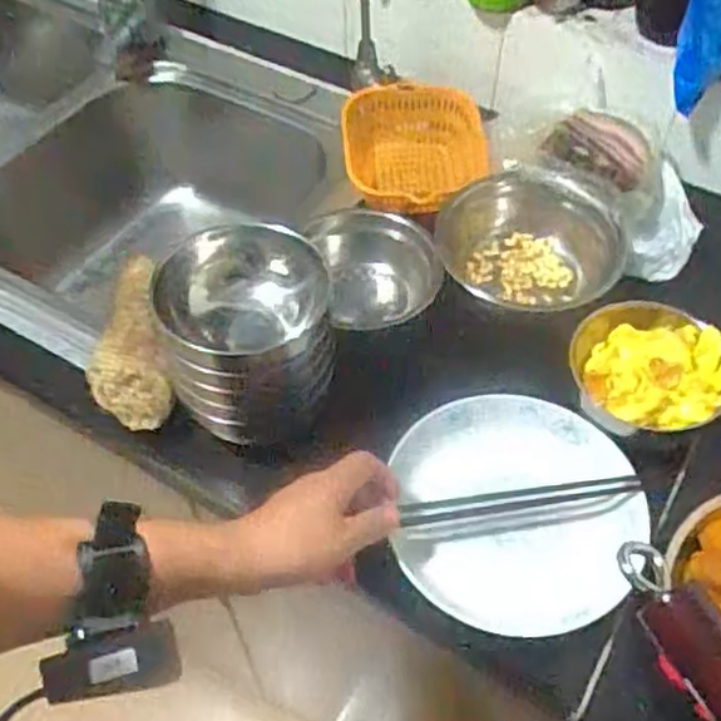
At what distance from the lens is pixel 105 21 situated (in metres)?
1.014

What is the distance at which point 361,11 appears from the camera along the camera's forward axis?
923 mm

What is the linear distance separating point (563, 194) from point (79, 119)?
0.743 metres

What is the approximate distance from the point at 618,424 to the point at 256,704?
87.2cm

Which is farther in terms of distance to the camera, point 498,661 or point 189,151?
point 189,151

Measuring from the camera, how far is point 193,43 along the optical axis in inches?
40.64

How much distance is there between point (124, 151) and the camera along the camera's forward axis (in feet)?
3.923

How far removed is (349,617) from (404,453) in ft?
2.146

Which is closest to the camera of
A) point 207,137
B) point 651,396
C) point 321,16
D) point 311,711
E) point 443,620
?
point 443,620

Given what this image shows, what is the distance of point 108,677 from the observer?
445mm

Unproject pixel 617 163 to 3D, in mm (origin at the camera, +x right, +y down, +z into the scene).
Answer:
(247, -189, 792)

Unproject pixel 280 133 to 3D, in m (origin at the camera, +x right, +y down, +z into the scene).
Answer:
(-0.098, -0.279, 1.028)

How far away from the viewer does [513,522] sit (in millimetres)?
632

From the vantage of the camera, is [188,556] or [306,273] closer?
[188,556]

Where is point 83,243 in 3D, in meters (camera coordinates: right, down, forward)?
(-0.440, -0.185, 1.332)

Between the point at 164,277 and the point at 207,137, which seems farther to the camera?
the point at 207,137

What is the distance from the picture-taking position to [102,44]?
1062mm

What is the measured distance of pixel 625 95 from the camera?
2.789 feet

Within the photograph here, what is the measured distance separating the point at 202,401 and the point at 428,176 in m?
0.443

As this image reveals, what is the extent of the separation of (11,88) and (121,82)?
23.0cm

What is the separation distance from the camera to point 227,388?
60.0cm

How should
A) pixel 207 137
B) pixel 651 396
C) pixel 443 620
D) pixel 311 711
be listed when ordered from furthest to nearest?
pixel 311 711
pixel 207 137
pixel 651 396
pixel 443 620

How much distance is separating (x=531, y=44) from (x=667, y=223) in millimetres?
254
